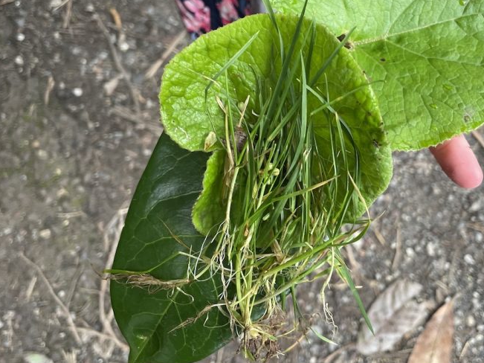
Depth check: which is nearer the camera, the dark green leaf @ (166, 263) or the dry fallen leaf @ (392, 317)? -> the dark green leaf
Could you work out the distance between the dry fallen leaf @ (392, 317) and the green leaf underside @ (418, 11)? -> 47.5 cm
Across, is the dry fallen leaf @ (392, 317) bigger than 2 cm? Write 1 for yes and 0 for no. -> 1
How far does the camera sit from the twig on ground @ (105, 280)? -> 81.6 cm
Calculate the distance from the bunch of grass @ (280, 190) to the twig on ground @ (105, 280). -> 43.7 cm
